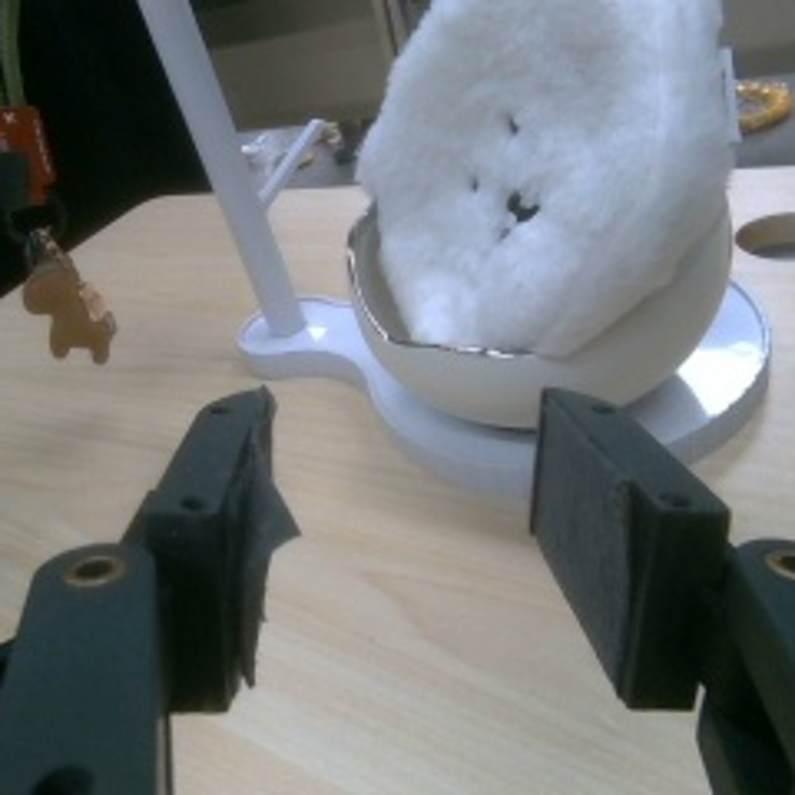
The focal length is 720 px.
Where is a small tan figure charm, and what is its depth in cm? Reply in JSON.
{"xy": [71, 316], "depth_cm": 33.1}
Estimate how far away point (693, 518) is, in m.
0.071
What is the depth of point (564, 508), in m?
0.093
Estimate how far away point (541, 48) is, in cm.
20.4
